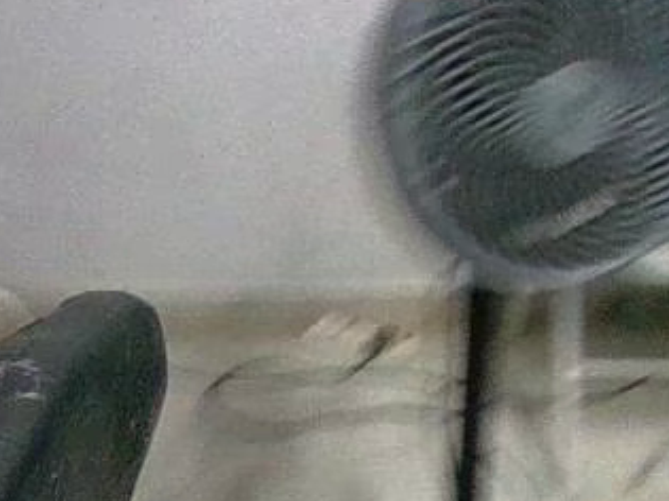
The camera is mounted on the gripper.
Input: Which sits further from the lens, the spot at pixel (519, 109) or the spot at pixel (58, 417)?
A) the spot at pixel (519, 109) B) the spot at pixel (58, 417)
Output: A
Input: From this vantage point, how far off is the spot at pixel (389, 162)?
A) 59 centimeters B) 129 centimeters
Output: A
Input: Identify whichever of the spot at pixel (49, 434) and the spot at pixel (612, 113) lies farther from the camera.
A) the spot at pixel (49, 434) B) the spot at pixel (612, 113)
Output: B
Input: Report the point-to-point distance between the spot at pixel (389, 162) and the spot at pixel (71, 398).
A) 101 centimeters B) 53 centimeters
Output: B
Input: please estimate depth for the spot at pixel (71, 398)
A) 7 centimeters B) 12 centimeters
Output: A
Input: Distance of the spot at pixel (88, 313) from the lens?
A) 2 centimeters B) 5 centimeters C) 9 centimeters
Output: C
